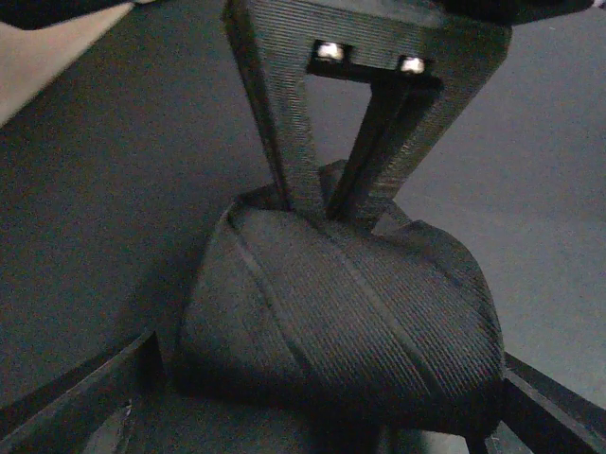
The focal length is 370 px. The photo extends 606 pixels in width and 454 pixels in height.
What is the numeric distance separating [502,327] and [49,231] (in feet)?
0.506

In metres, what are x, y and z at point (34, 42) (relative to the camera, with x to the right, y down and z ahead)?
(-0.114, -0.080, 0.155)

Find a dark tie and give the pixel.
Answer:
(341, 312)

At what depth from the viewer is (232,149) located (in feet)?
0.525

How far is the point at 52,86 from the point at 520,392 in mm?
206

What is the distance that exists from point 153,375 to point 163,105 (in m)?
0.127

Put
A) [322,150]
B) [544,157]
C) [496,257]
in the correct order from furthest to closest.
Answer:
1. [544,157]
2. [322,150]
3. [496,257]

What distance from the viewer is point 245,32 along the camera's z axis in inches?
3.10

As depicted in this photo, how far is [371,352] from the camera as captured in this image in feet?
0.237

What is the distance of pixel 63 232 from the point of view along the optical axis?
0.121m

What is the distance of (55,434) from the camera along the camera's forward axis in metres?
0.057

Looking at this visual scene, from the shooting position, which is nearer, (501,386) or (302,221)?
(501,386)

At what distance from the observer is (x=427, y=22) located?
8.3cm

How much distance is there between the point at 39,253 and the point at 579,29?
44.9 centimetres

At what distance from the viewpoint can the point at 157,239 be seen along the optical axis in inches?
4.93

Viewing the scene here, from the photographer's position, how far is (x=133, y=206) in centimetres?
13.2

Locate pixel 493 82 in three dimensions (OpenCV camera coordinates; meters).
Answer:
(0.126, -0.097, 0.243)

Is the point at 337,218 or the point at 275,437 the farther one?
the point at 337,218
